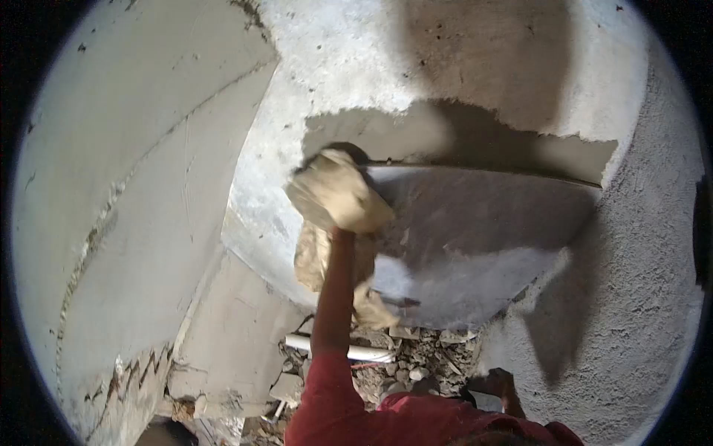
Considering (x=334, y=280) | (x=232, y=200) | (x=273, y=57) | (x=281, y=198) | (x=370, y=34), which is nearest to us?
(x=370, y=34)

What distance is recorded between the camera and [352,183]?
335mm

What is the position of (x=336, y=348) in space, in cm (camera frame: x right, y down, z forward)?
(-4.6, 19.8, 35.2)

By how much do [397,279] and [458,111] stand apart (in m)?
0.600

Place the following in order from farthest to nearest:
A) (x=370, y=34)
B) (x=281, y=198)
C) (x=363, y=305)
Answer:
(x=363, y=305) > (x=281, y=198) > (x=370, y=34)

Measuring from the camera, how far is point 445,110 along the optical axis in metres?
0.280

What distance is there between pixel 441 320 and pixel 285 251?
1.181 metres

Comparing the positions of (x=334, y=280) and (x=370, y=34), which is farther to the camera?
(x=334, y=280)

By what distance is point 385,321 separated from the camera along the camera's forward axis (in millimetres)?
885

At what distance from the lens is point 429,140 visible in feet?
1.082

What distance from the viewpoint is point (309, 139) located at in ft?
1.248

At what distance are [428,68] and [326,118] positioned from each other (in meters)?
0.180

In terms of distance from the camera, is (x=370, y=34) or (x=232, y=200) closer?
(x=370, y=34)

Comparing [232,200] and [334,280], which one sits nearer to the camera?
[334,280]

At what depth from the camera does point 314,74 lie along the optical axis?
0.272 m

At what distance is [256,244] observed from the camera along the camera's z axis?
0.844 meters

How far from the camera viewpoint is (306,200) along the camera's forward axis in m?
0.374

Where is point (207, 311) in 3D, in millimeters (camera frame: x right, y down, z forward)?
(-731, 372, 847)

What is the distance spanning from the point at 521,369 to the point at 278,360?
1.545 m

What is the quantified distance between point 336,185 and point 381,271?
1.492 feet

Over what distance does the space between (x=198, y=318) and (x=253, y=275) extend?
0.418 meters

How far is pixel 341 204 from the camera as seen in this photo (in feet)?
1.132

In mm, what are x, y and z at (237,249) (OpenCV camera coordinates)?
(-586, 79, 956)
